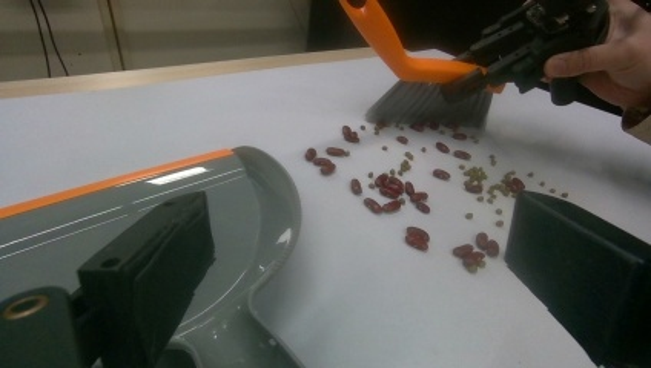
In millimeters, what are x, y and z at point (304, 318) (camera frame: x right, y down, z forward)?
(-10, 68, 166)

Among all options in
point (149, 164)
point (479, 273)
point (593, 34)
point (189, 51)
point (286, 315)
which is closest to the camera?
point (286, 315)

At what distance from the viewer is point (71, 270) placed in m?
0.164

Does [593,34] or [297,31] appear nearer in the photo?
[593,34]

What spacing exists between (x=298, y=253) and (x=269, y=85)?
25.8 centimetres

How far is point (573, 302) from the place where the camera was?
71 mm

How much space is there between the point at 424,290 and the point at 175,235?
0.517ft

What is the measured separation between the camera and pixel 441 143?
333 mm

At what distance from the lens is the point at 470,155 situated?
0.322 meters

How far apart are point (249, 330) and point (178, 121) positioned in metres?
0.230

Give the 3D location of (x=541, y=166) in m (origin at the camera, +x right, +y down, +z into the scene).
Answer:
(0.220, -0.017, 0.335)

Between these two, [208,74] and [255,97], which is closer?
[255,97]

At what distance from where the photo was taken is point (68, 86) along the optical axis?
1.197 feet

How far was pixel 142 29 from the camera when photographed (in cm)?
125.8

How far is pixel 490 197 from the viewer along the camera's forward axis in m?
0.277

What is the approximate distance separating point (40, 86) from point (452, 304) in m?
0.450

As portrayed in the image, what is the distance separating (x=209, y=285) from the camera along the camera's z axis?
17.0cm

